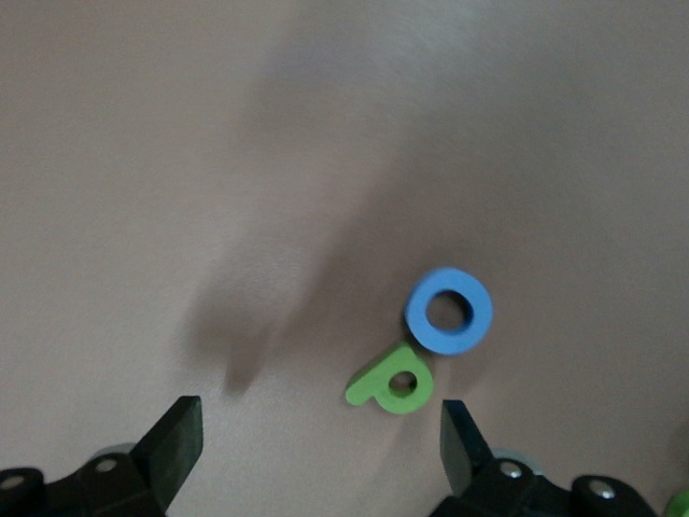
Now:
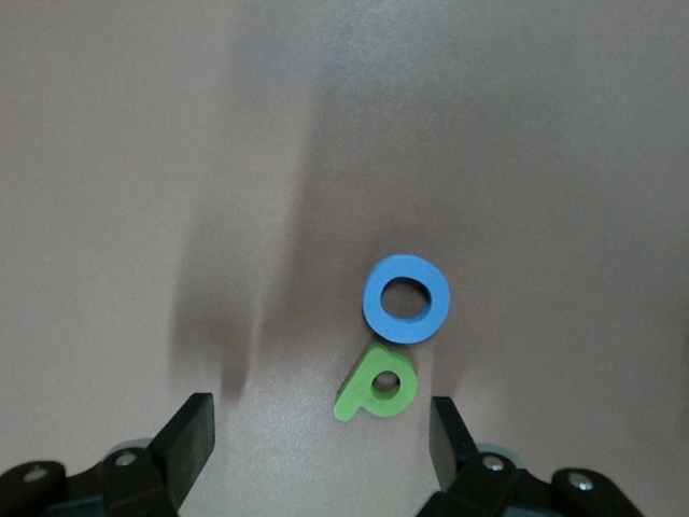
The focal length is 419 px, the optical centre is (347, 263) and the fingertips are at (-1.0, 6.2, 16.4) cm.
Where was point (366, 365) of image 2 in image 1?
[388, 362]
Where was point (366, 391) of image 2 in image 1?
[382, 384]
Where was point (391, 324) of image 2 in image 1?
[428, 331]
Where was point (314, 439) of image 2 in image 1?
[321, 418]
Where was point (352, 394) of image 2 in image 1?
[368, 383]
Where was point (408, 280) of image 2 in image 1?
[454, 294]
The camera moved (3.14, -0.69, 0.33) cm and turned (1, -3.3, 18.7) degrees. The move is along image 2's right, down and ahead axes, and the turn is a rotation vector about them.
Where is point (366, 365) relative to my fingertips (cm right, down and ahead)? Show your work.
Same point in image 1: (388, 362)
Lens distortion: small
Corrected for the turn = (388, 362) rotated by (-1, 3.3, -18.7) degrees = (444, 348)
Disparity in x = 444 - 366 = 78 px
Pixels from centre = 444 - 347 = 97 px
Depth = (focal length · move right - pixels from centre · move ahead) / disparity = (419 · 3.14 - 97 · 0.33) / 78 = (1315.66 - 32.01) / 78 = 1283.65 / 78 = 16.5 cm
Right of the camera = (x - centre x) · depth / focal length = (366 - 347) · 16.5 / 419 = 0.7 cm
Down from the camera = (y - centre y) · depth / focal length = (365 - 263) · 16.5 / 419 = 4.0 cm
Offset = (right, down, depth) - fingertips = (0.7, 4.0, 16.5) - (-1.0, 6.2, 16.4) = (1.7, -2.2, 0.1) cm
Between the fingers? no
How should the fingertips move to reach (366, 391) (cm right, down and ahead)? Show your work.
Same point in image 1: (382, 384)
Lens distortion: small
Corrected for the turn = (382, 384) rotated by (-1, 3.3, -18.7) degrees = (445, 371)
Disparity in x = 445 - 366 = 79 px
Pixels from centre = 445 - 347 = 98 px
Depth = (focal length · move right - pixels from centre · move ahead) / disparity = (419 · 3.14 - 98 · 0.33) / 79 = (1315.66 - 32.34) / 79 = 1283.32 / 79 = 16.2 cm
Right of the camera = (x - centre x) · depth / focal length = (366 - 347) · 16.2 / 419 = 0.7 cm
Down from the camera = (y - centre y) · depth / focal length = (391 - 263) · 16.2 / 419 = 4.9 cm
Offset = (right, down, depth) - fingertips = (0.7, 4.9, 16.2) - (-1.0, 6.2, 16.4) = (1.7, -1.3, -0.2) cm
Between the fingers? maybe
